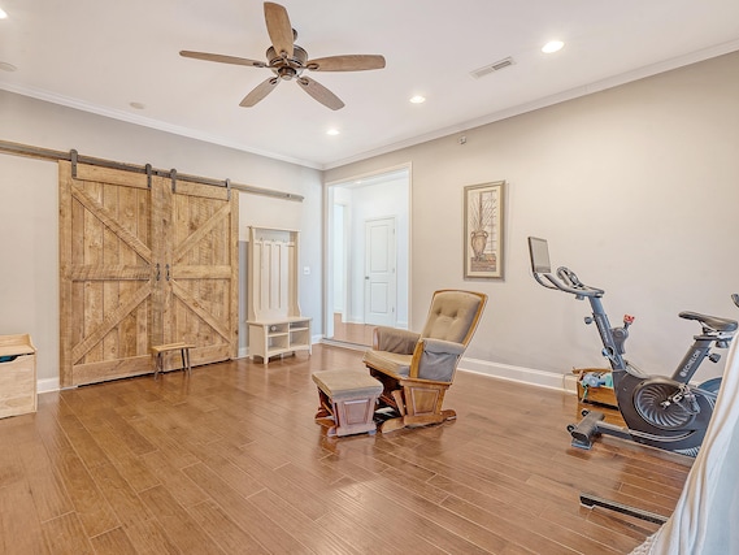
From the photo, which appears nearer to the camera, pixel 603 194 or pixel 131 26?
pixel 131 26

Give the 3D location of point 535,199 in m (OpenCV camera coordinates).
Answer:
(1.79, -0.85, 4.14)

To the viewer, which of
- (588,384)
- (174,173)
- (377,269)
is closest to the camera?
(588,384)

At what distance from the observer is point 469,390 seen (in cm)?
395

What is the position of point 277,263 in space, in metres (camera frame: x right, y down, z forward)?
(-1.38, -0.21, 5.46)

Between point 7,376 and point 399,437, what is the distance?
3273 millimetres

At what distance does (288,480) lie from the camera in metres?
2.18

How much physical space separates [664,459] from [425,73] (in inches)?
138

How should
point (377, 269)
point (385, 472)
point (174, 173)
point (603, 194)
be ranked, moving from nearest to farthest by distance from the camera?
point (385, 472)
point (603, 194)
point (174, 173)
point (377, 269)

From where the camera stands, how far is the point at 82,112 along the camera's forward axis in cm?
386

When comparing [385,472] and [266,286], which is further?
[266,286]

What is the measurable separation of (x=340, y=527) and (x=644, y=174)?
3801 mm

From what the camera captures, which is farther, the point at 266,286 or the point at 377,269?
the point at 377,269

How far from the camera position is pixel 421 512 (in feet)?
6.30

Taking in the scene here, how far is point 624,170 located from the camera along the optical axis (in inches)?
142

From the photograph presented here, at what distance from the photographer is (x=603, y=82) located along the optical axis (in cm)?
366

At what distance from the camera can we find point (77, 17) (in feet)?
8.35

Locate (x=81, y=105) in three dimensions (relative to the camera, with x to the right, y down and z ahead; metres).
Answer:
(-3.06, -1.81, 3.81)

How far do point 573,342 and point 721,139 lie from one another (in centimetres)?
207

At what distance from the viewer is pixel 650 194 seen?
11.4 feet

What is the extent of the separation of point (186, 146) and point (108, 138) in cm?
86

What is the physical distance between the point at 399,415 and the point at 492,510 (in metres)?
1.28

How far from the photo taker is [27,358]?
3.06 m
